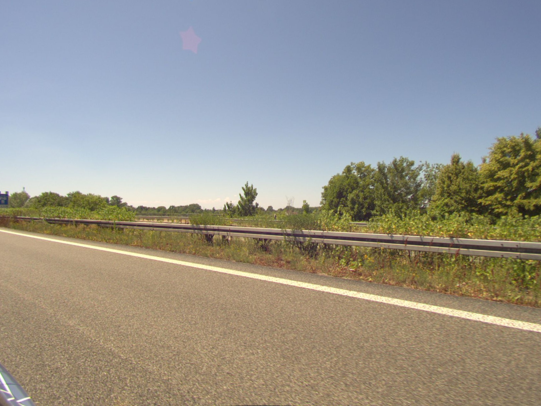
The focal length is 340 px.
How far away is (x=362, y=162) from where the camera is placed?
4003 centimetres

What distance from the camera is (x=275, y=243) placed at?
985cm

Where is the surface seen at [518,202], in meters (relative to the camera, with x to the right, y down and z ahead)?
(17.71, -0.01, 24.47)

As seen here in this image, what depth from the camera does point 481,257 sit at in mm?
6337

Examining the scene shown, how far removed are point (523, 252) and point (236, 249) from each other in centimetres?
699

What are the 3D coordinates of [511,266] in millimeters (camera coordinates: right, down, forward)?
(4466, 1145, 6337)

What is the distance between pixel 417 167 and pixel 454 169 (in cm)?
568

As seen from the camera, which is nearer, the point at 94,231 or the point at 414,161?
the point at 94,231

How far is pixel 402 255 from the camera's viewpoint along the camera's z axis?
7.49 meters

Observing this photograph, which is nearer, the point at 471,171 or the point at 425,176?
the point at 471,171

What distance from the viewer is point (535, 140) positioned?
25.8 m

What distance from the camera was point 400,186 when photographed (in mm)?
32525

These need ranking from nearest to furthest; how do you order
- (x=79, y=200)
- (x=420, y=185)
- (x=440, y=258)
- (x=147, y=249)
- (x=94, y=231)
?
(x=440, y=258) → (x=147, y=249) → (x=94, y=231) → (x=420, y=185) → (x=79, y=200)

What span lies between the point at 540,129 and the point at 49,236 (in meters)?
36.2

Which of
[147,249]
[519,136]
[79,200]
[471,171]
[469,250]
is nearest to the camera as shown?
[469,250]

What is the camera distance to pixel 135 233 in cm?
1490

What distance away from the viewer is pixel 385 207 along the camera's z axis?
110ft

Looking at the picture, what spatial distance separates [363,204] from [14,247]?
28574 millimetres

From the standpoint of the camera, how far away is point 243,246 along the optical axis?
35.1 ft

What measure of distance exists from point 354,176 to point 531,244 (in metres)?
30.6

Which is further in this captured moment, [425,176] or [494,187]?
[425,176]

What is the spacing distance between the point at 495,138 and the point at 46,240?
31375mm

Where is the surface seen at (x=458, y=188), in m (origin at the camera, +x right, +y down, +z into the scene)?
(15.02, -1.12, 27.22)
